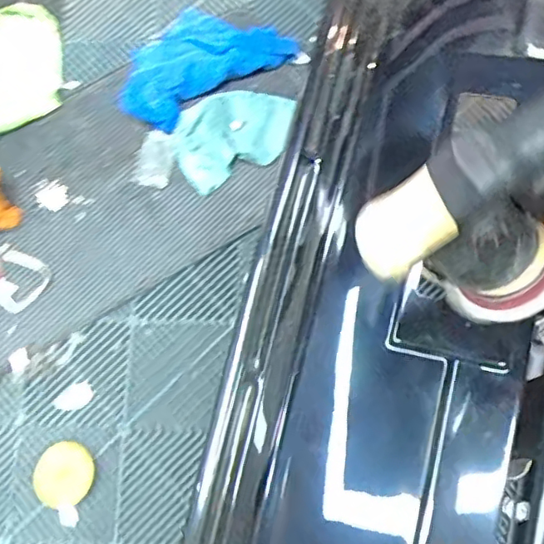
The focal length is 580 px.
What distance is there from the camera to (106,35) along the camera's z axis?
1.177m

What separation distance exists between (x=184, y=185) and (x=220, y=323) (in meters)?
0.276

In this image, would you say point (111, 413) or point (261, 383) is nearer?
point (261, 383)

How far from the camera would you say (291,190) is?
0.637 meters

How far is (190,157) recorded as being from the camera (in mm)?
1120

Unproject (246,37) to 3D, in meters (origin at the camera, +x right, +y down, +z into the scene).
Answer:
(-0.049, -0.452, 1.124)

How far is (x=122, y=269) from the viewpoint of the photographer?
43.39 inches

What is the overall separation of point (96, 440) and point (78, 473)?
0.062 meters

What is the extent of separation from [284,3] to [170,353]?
0.737m

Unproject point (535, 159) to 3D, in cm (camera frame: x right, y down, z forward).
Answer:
(16.5, -7.1, 36.6)

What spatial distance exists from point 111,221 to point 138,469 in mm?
458

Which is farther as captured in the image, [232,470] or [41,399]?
[41,399]

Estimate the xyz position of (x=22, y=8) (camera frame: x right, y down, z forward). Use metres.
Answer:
(-0.495, -0.523, 1.155)

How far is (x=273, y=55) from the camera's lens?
45.03 inches

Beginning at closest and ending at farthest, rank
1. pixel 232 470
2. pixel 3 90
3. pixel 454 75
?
pixel 232 470 → pixel 454 75 → pixel 3 90

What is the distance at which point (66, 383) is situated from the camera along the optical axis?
41.67 inches

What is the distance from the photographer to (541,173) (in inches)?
14.28

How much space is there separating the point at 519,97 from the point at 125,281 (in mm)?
740

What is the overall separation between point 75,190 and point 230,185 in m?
0.301

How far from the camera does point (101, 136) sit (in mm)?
1136

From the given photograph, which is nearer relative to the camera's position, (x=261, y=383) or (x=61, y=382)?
(x=261, y=383)

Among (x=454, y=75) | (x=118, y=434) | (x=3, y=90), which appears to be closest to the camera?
(x=454, y=75)

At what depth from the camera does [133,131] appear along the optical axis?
3.748ft
